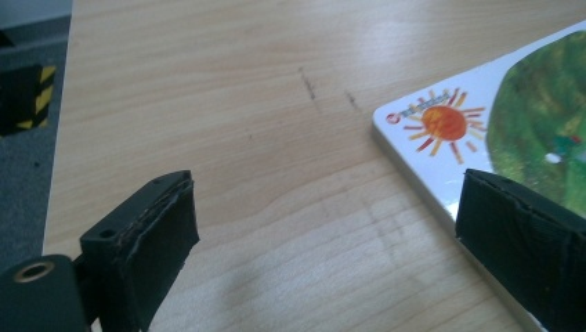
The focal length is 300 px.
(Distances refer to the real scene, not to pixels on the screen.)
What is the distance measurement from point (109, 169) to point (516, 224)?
175mm

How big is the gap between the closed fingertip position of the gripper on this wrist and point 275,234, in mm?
37

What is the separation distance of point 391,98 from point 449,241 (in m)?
0.087

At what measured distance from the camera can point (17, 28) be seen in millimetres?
1199

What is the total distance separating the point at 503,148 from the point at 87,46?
0.275m

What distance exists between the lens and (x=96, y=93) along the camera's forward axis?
19.2 centimetres

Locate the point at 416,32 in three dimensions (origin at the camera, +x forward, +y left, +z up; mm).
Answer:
(211, -87, 94)

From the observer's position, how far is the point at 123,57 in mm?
210

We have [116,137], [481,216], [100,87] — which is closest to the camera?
[481,216]

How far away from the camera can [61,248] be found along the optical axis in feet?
0.449

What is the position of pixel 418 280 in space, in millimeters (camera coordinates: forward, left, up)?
(123, -51, -47)

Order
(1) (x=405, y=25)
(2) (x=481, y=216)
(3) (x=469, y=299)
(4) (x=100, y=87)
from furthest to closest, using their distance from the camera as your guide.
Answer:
(1) (x=405, y=25) > (4) (x=100, y=87) > (3) (x=469, y=299) > (2) (x=481, y=216)

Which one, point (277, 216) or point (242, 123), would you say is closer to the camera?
point (277, 216)

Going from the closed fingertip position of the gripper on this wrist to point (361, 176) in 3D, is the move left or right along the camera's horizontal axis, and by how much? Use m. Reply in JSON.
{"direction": "right", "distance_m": 0.024}

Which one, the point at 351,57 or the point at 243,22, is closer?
the point at 351,57

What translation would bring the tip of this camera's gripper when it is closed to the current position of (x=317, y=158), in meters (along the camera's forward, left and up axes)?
(0.043, -0.003, 0.011)

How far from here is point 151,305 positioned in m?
0.069

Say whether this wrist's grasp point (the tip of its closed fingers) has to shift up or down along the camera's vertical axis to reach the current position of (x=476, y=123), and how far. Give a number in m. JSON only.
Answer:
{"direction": "up", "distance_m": 0.029}

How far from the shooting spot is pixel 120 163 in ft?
0.528

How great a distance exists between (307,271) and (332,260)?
1.2 centimetres

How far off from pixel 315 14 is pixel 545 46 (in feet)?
0.485

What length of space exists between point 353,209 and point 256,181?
4.9 cm

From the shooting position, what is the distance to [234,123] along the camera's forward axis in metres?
0.172

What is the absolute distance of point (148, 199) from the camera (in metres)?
0.073

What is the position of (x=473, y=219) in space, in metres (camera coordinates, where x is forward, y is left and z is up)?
(0.086, -0.052, -0.015)

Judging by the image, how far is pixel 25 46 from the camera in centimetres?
123.1

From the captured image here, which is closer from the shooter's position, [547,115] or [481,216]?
[481,216]
